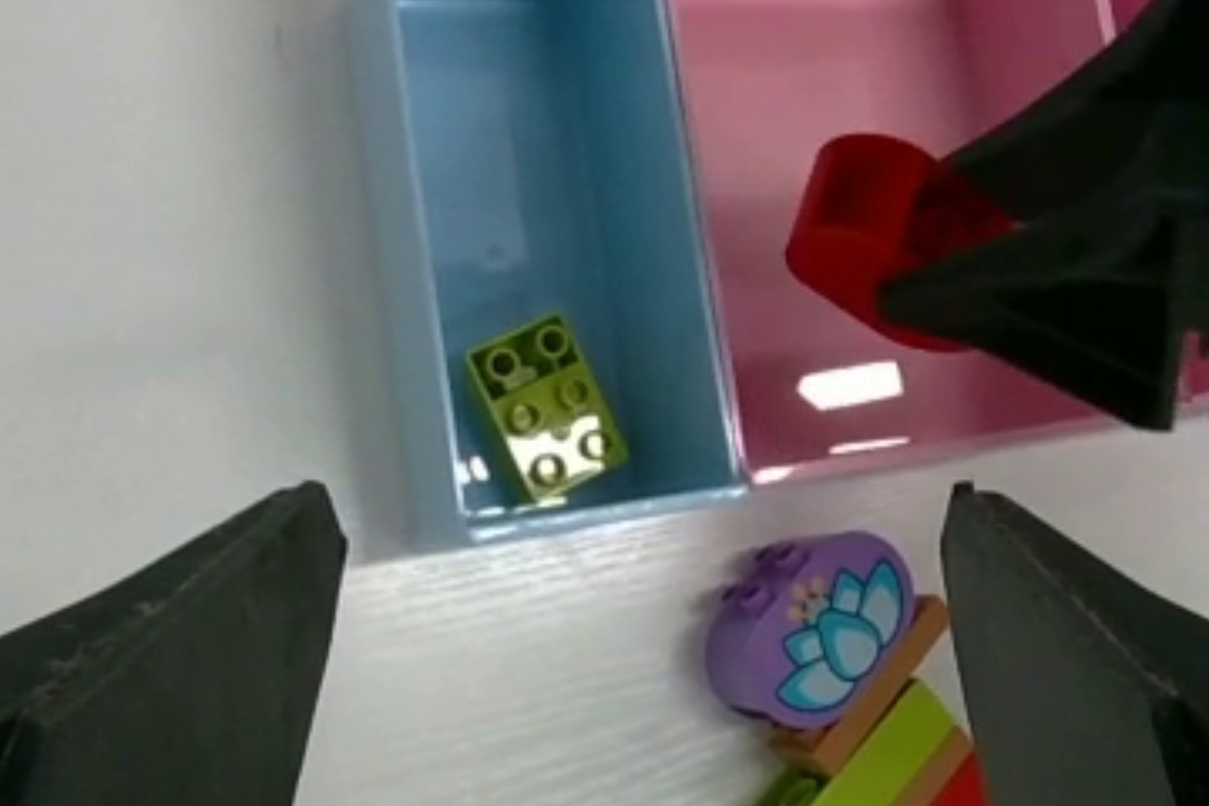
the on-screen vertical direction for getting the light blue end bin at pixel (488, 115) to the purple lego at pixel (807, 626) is down
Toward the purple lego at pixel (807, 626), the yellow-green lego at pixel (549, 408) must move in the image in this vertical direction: down.
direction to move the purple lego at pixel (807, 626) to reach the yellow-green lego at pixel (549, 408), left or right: left
